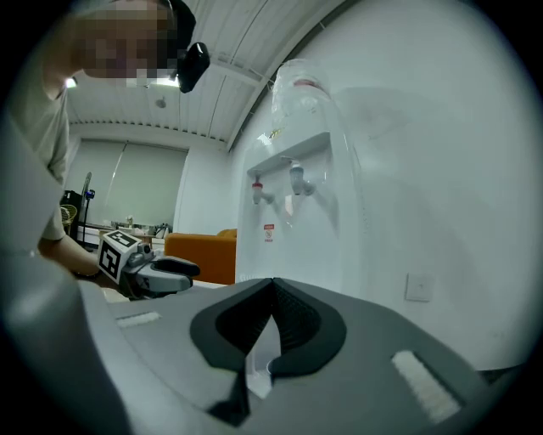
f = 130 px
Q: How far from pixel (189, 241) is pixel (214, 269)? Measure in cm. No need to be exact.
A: 19 centimeters
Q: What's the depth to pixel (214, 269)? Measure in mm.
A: 592 millimeters
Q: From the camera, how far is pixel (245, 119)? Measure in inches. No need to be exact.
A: 85 inches
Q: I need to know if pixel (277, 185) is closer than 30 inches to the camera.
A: Yes
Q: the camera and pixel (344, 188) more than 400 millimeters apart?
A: No
